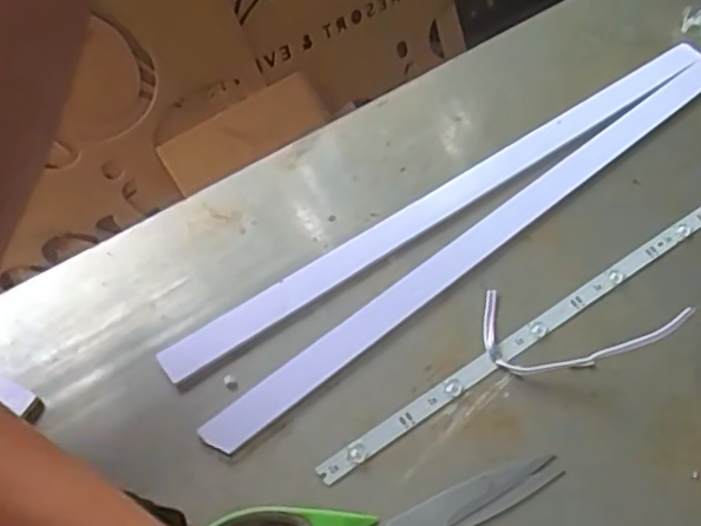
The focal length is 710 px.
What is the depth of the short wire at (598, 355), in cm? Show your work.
Opposite edges: (485, 294), (695, 311)
Physical size: about 14.7 cm
Apparent size = sqrt((695 - 485)^2 + (311 - 294)^2) = 211 px
Distance from the camera = focal length * physical size / apparent size = 710 * 14.7 / 211 = 49.5 cm
